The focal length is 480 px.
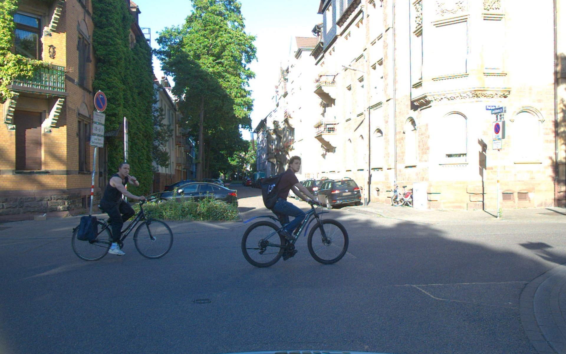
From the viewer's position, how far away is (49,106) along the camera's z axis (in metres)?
17.6

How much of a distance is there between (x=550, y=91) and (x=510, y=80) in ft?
7.19

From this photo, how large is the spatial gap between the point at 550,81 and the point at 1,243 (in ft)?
67.9

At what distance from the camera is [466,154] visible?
2001 centimetres

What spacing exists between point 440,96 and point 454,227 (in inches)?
322

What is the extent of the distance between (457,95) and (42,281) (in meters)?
17.2

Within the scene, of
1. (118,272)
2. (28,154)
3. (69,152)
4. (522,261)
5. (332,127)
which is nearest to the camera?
(118,272)

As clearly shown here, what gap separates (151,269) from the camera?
7.79 metres

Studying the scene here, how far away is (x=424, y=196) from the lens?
2085 cm

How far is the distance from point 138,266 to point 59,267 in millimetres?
1290

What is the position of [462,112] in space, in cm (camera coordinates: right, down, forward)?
(725, -241, 1969)

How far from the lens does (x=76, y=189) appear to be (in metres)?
19.2

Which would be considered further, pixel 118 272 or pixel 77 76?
pixel 77 76

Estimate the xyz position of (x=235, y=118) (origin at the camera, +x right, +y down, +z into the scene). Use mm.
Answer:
(-4623, -4741, 42440)

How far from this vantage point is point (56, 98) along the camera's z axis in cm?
1723

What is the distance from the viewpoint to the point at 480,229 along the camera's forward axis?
12.8 metres

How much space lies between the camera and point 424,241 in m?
10.5

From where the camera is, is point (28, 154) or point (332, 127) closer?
point (28, 154)

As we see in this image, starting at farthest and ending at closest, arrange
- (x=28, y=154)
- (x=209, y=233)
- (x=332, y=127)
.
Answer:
(x=332, y=127), (x=28, y=154), (x=209, y=233)

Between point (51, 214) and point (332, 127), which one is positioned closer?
point (51, 214)

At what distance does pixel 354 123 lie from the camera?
32.4 metres

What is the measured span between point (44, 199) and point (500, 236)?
49.8ft

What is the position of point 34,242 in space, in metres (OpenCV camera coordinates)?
(-6.44, 1.65, 12.12)
